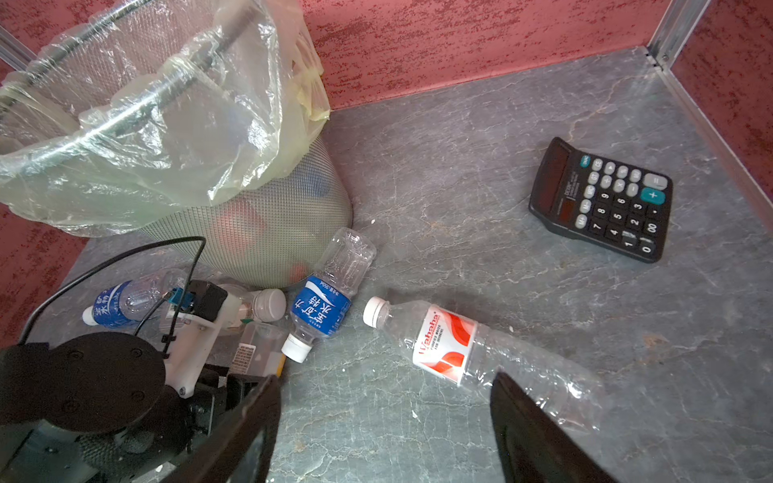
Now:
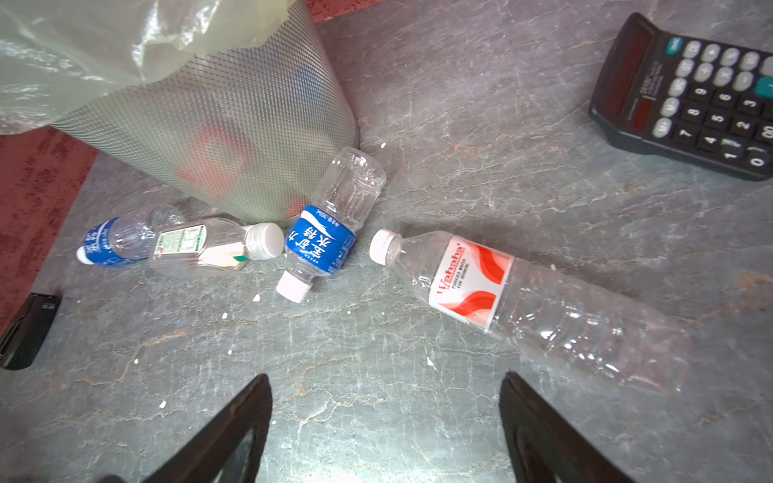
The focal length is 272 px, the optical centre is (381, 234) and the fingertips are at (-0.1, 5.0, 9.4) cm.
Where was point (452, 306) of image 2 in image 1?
[431, 364]
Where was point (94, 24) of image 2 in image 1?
[188, 179]
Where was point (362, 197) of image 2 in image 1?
[357, 269]
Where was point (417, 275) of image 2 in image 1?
[403, 338]
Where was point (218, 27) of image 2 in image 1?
[266, 173]
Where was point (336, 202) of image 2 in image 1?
[336, 274]
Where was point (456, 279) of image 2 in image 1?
[433, 341]
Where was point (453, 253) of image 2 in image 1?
[430, 320]
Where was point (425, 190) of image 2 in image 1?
[408, 262]
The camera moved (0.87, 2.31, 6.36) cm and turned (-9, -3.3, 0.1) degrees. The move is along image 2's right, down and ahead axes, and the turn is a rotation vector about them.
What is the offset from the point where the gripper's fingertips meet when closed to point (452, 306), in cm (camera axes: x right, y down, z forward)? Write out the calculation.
Match in image 1: (431, 364)
Lens distortion: small, but non-square pixels can throw off triangulation
Estimated depth ≈ 21.1 cm
Right of the camera ≈ 5.5 cm
Down from the camera ≈ 5.2 cm
Offset = (right, down, depth) - fingertips = (5.5, 5.2, 21.1) - (-0.1, 5.0, 9.4) = (5.6, 0.2, 11.7) cm
Between the fingers? no
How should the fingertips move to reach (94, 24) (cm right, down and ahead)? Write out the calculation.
Match in image 1: (188, 179)
Lens distortion: small
Without the rotation = (188, 179) rotated by (9, 3.3, -0.1) degrees = (203, 136)
Disparity in y = 136 - 24 = 112 px
Pixels from centre = 136 - 234 = -98 px
Depth = (focal length * move down - pixels from centre * move ahead) / disparity = (272 * 2.31 - (-98) * 6.36) / 112 = (628.32 - (-623.28)) / 112 = 1251.6 / 112 = 11.2 cm
Right of the camera ≈ -11.9 cm
Down from the camera ≈ -8.1 cm
Offset = (right, down, depth) - fingertips = (-11.9, -8.1, 11.2) - (-0.1, 5.0, 9.4) = (-11.8, -13.1, 1.8) cm
Between the fingers? no
